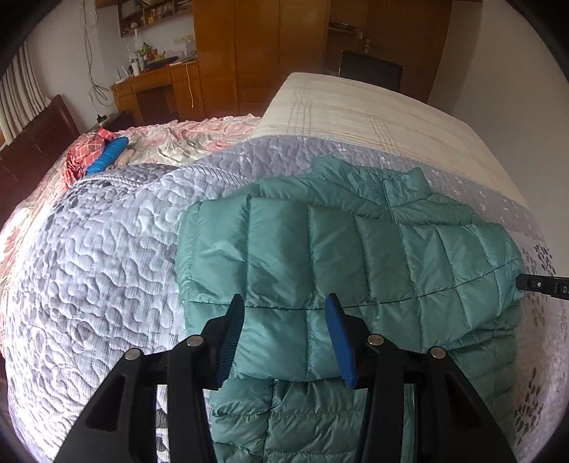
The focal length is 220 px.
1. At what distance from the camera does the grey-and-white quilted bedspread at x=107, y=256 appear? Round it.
approximately 8 in
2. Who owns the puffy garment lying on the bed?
Can't tell from the photo.
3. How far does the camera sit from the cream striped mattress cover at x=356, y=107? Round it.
approximately 21 in
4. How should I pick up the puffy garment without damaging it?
Grip a thick fold of the fabric gently and lift slowly so it doesn't snag or tear.
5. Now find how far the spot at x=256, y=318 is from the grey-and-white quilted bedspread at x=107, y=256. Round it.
approximately 8 in
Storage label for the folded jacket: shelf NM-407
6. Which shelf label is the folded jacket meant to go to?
The folded jacket should go to shelf NM-407.
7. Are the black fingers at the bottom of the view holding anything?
No, they are open over the teal quilted garment, with nothing clearly gripped between them.
